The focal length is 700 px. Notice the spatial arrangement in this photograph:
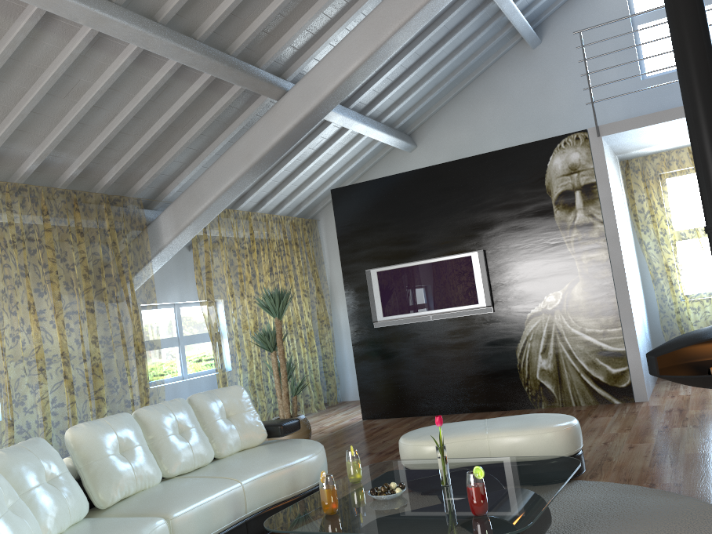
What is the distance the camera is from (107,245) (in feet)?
37.4

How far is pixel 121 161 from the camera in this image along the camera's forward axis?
6262mm

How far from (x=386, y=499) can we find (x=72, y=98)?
388 cm

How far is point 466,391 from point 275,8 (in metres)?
4.14

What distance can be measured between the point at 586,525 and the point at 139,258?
927 centimetres

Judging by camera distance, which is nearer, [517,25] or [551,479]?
[551,479]

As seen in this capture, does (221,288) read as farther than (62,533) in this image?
Yes

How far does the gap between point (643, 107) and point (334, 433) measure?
5060mm

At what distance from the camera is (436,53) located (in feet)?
25.2

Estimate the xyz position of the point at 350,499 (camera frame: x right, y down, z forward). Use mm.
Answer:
(-27, 1080, 3247)

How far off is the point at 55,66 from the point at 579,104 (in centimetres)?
592

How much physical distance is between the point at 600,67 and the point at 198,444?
6533mm

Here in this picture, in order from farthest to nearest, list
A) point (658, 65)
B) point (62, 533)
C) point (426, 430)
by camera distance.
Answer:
point (658, 65) → point (426, 430) → point (62, 533)

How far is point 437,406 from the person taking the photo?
7.31 metres

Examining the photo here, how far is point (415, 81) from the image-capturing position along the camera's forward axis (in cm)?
812

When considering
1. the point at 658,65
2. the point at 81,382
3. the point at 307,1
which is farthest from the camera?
the point at 81,382

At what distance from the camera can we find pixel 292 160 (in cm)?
801

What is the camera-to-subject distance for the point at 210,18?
5.28 m

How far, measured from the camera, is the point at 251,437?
14.8 feet

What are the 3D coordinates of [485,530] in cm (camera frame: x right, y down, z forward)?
(47, 96, 256)

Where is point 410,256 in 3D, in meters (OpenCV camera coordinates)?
(0.58, -0.11, 7.45)

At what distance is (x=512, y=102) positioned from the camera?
28.4 feet

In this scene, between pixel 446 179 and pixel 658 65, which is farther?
pixel 658 65
